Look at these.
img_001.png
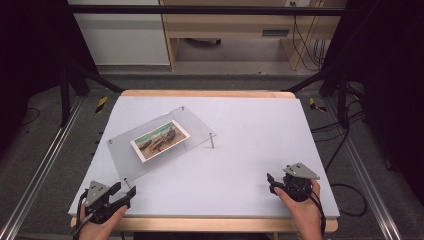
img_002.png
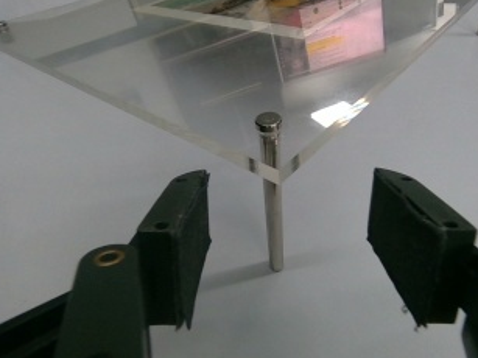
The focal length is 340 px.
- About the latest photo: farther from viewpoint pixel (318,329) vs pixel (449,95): Pixel (449,95)
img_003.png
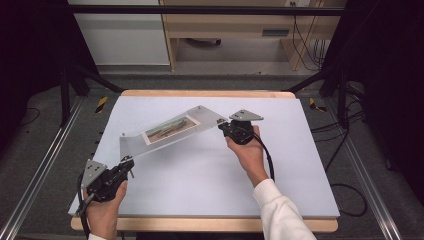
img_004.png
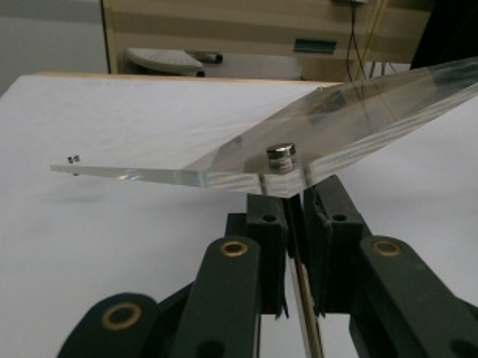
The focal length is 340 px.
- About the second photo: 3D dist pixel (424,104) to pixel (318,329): 170 millimeters
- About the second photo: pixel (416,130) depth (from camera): 202 millimeters
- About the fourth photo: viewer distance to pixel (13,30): 1156 millimeters
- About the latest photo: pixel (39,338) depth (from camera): 186 millimeters
